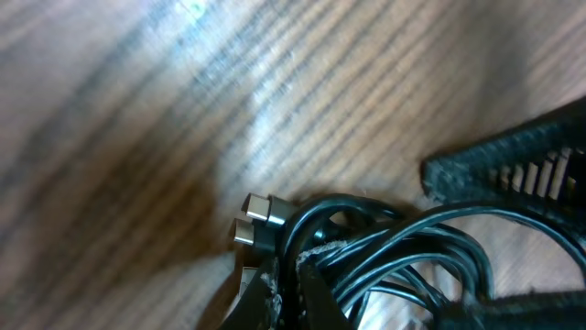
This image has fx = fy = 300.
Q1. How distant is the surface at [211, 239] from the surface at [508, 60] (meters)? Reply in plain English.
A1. 0.152 m or so.

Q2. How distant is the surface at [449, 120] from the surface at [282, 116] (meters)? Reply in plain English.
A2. 0.077 m or so.

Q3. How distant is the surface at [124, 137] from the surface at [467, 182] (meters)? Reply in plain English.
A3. 0.128 m or so.

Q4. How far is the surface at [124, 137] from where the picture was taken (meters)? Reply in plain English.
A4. About 0.088 m.

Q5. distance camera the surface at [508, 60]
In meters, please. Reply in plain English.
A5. 0.137 m.

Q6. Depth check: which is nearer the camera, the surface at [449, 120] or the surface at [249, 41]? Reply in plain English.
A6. The surface at [249, 41] is nearer.

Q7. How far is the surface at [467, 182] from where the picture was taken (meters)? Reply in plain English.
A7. Roughly 0.123 m from the viewpoint.

